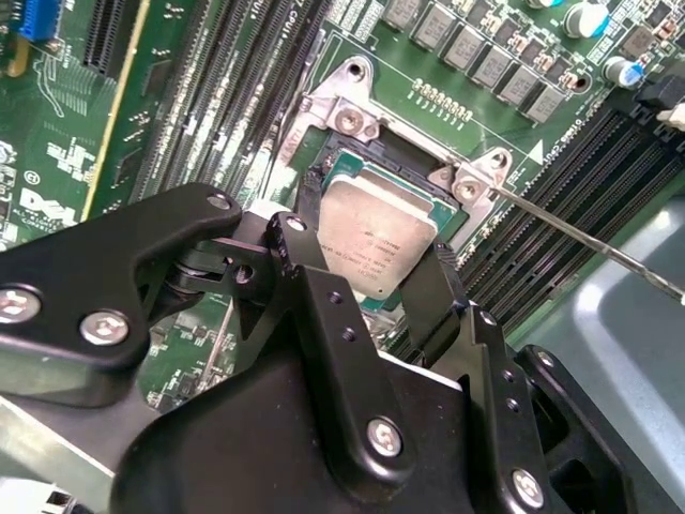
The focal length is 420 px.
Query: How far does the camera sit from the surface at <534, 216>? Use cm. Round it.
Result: Seen from the camera, the surface at <534, 216> lies at a depth of 15 centimetres.
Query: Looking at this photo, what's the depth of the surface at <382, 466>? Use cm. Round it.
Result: The range from the camera to the surface at <382, 466> is 6 centimetres.
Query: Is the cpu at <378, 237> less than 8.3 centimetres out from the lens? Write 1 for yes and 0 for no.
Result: 0
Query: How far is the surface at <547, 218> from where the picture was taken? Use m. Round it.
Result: The surface at <547, 218> is at a depth of 0.12 metres.
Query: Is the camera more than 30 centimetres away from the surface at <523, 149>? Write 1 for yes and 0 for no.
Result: 0
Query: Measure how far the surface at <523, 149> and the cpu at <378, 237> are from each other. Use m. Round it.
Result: The distance separating the surface at <523, 149> and the cpu at <378, 237> is roughly 0.06 metres.
